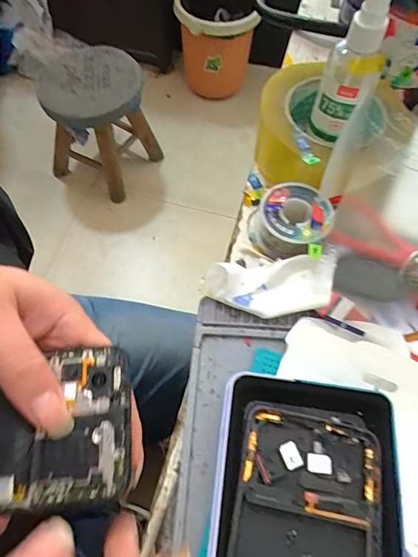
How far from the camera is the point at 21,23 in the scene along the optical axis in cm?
138.3

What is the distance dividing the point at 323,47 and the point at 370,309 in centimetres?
34.0

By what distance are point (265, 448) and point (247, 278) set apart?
115 millimetres

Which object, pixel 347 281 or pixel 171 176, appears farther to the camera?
pixel 171 176

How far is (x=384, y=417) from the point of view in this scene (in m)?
0.247

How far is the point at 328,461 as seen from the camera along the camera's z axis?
233mm

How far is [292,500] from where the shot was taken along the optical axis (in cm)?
22.1

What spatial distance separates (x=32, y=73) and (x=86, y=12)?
31.2 centimetres

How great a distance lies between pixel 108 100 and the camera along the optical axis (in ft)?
3.470

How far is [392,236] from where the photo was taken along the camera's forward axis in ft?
1.003

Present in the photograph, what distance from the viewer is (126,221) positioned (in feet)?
4.101

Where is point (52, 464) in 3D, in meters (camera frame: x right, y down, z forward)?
(-0.071, 0.084, 0.190)

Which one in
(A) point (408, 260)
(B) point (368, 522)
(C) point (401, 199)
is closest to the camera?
(B) point (368, 522)

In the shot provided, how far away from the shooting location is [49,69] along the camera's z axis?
1.076m

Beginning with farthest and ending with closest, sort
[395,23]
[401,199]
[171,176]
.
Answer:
[171,176], [395,23], [401,199]

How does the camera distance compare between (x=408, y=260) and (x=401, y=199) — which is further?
(x=401, y=199)

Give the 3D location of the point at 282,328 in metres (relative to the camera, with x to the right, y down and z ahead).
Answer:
(0.051, 0.034, 0.288)

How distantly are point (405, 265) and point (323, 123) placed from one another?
132 mm

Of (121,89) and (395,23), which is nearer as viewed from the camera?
(395,23)

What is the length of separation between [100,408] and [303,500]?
0.383 ft

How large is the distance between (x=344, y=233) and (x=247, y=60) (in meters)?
1.254

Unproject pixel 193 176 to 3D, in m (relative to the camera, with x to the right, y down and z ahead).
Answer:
(-0.049, -0.325, 1.342)

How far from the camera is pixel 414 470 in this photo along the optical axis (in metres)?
0.244
